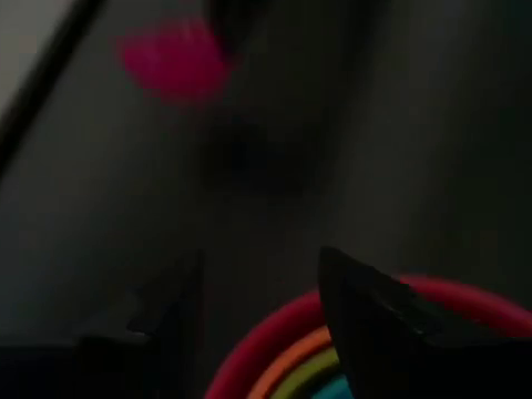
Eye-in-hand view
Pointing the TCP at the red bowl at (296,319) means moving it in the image down.
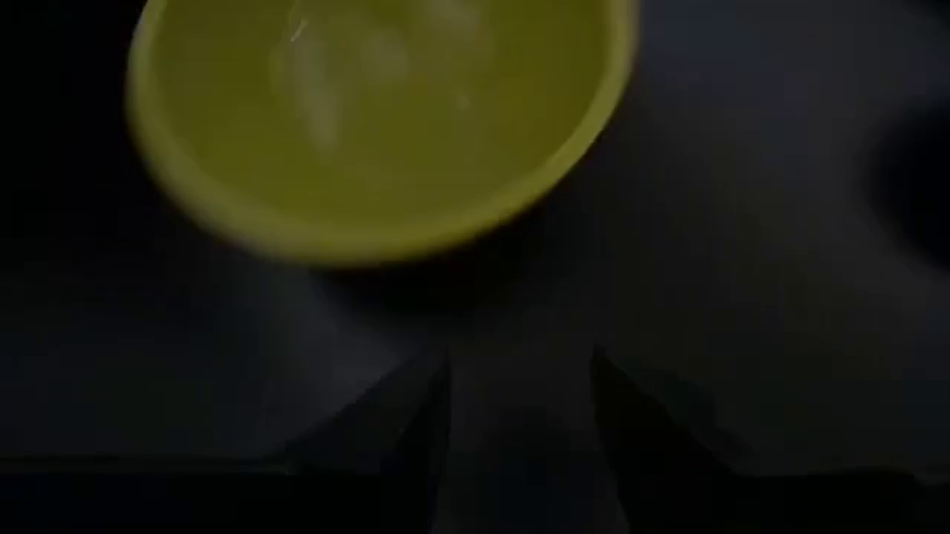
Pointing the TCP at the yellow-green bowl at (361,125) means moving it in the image up.
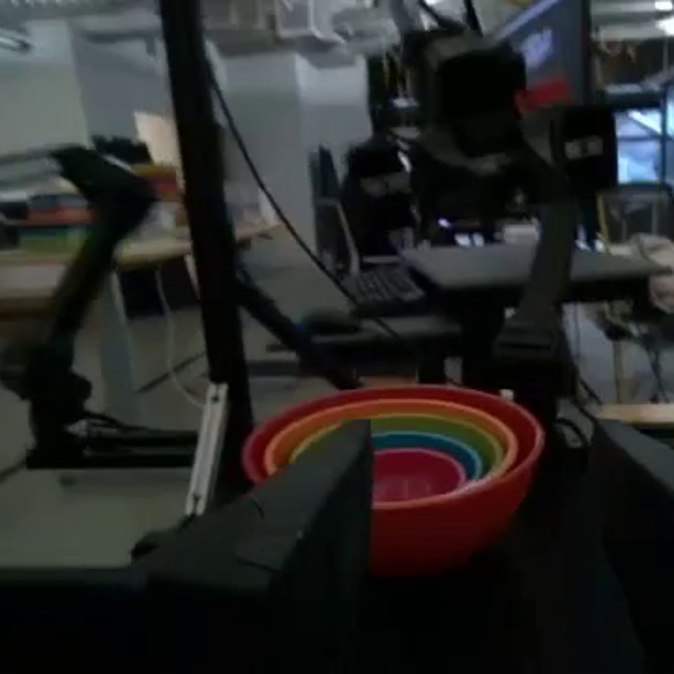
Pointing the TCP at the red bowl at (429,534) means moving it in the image down.
